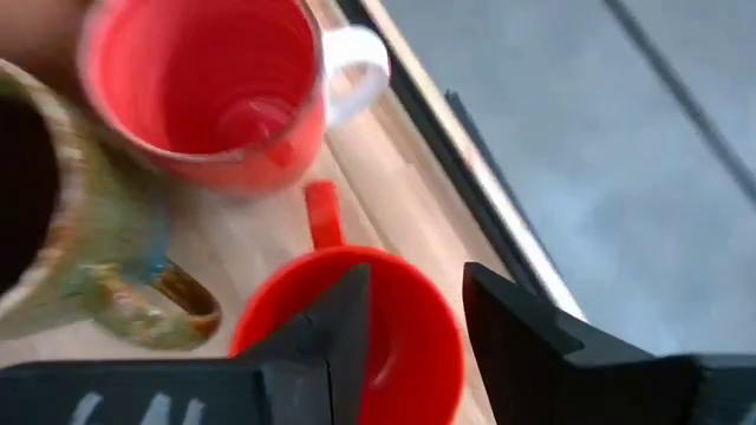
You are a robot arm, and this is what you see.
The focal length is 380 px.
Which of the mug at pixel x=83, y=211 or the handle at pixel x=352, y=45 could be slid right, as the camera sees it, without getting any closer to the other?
the handle
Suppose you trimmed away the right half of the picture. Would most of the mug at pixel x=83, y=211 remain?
yes
